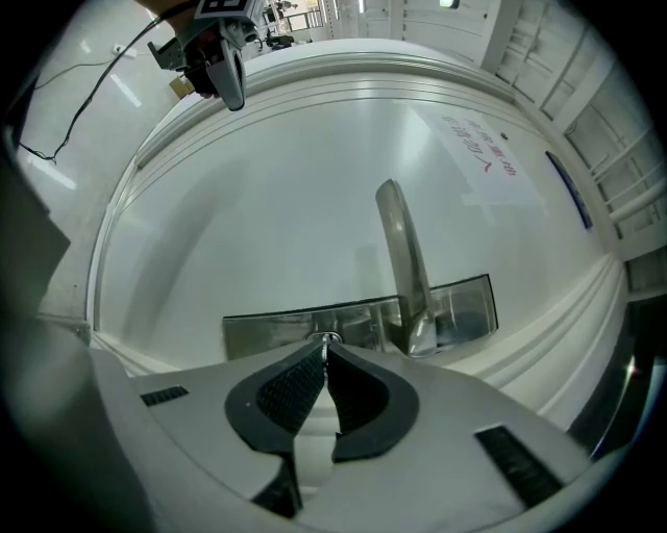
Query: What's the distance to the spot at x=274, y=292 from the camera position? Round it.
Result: 0.17 m.
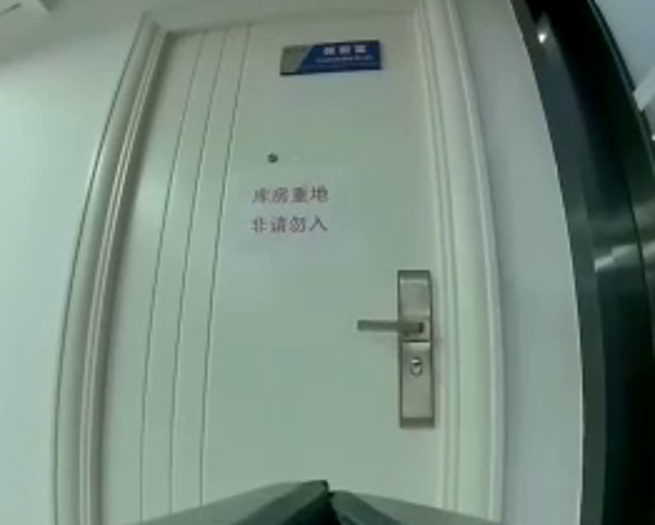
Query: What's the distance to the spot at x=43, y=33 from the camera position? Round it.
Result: 1.29 m.
